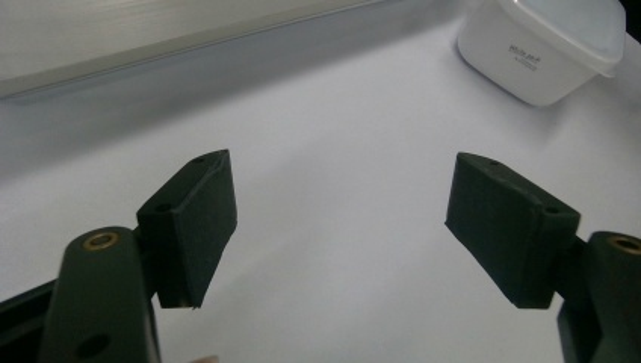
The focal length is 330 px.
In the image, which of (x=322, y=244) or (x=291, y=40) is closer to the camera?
(x=322, y=244)

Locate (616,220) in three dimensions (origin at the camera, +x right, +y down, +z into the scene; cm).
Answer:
(24.7, 3.3, 27.0)

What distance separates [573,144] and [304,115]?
254 mm

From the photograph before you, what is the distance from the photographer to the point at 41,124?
0.165m

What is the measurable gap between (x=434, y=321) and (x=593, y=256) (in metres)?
0.129

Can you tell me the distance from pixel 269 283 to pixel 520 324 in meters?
0.155

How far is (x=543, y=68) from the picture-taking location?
0.885 feet

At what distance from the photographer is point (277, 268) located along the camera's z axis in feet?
0.552

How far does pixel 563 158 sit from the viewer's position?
0.282 m

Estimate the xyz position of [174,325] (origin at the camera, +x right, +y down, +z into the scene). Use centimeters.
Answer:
(-6.4, 6.4, 14.4)

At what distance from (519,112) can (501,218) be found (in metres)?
0.254

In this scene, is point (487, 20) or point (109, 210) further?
point (487, 20)

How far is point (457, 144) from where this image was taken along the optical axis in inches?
9.84

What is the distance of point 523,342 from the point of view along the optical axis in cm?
19.2

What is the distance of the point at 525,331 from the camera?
0.196m

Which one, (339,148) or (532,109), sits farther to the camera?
(532,109)

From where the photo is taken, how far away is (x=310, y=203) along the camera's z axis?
0.191 meters
